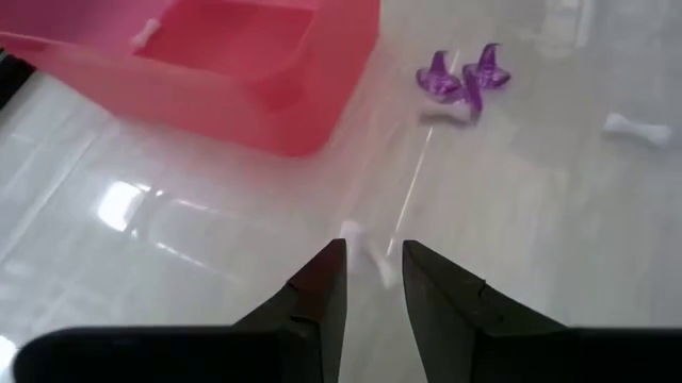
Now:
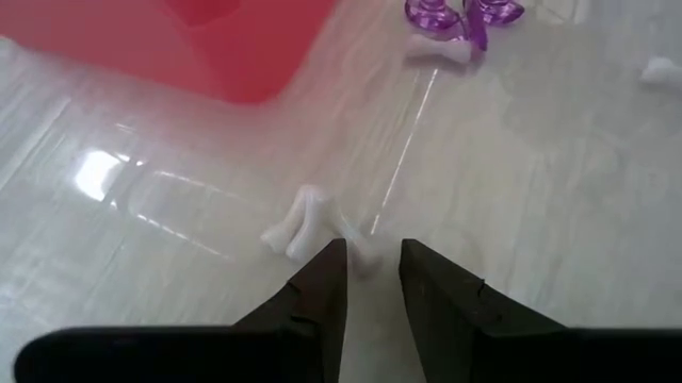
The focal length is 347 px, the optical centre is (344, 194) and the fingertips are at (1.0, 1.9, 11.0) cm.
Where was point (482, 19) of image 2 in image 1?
[477, 84]
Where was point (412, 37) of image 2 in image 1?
[423, 101]
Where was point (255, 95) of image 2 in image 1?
[302, 150]
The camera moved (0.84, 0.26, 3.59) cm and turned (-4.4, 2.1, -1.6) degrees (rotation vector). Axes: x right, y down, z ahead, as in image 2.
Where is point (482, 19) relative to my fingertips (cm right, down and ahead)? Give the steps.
Same point in image 1: (477, 84)
Lens distortion: small
Corrected for the turn = (477, 84) rotated by (4.4, -2.1, 1.6) degrees = (469, 59)
Disparity in y = 59 - 19 = 40 px
Pixels from centre = 59 - 194 = -135 px
Depth = (focal length * move down - pixels from centre * move ahead) / disparity = (347 * 0.26 - (-135) * 3.59) / 40 = (90.22 - (-484.65)) / 40 = 574.87 / 40 = 14.4 cm
Right of the camera: about 5.8 cm
Down from the camera: about -7.4 cm
From the fingertips = (right, down, depth) - fingertips = (5.8, -7.4, 14.4) - (1.0, 1.9, 11.0) = (4.8, -9.3, 3.4) cm
Between the fingers? no
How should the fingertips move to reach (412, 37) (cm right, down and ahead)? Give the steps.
Same point in image 1: (423, 101)
Lens distortion: small
Corrected for the turn = (423, 101) rotated by (4.4, -2.1, 1.6) degrees = (414, 75)
Disparity in y = 75 - 37 = 38 px
Pixels from centre = 75 - 194 = -119 px
Depth = (focal length * move down - pixels from centre * move ahead) / disparity = (347 * 0.26 - (-119) * 3.59) / 38 = (90.22 - (-427.21)) / 38 = 517.43 / 38 = 13.6 cm
Right of the camera = (x - centre x) * depth / focal length = (412 - 344) * 13.6 / 347 = 2.7 cm
Down from the camera = (y - centre y) * depth / focal length = (37 - 194) * 13.6 / 347 = -6.2 cm
From the fingertips = (right, down, depth) - fingertips = (2.7, -6.2, 13.6) - (1.0, 1.9, 11.0) = (1.7, -8.1, 2.6) cm
Between the fingers? no
